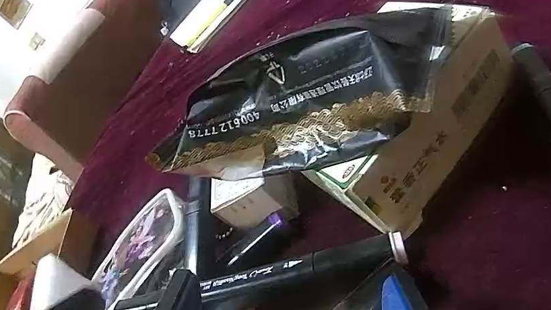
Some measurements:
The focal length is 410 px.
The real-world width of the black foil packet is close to 5.2 centimetres.
